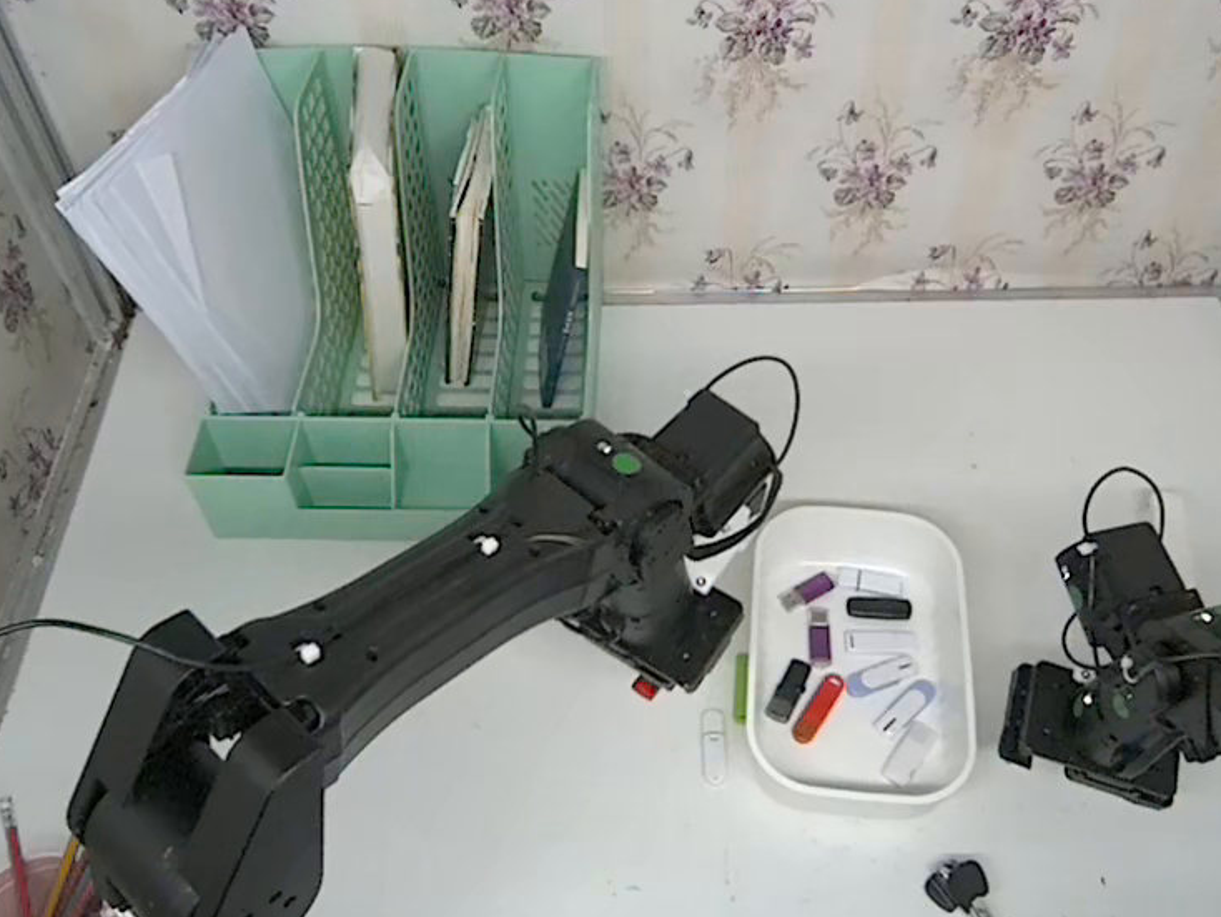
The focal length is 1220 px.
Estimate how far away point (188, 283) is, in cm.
97.8
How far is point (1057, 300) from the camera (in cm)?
126.1
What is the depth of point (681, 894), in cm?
86.0
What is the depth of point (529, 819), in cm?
91.5
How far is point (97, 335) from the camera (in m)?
1.257
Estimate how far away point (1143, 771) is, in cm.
79.8
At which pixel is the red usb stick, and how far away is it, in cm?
(809, 721), 93.6 cm
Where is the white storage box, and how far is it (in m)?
(860, 666), 0.963 m
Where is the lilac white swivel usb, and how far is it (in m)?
(862, 681), 0.956 m
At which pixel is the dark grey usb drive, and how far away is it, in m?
(792, 678), 0.955 m
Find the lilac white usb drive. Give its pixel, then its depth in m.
(894, 719), 0.931 m
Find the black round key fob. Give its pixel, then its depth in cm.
(963, 886), 83.2 cm
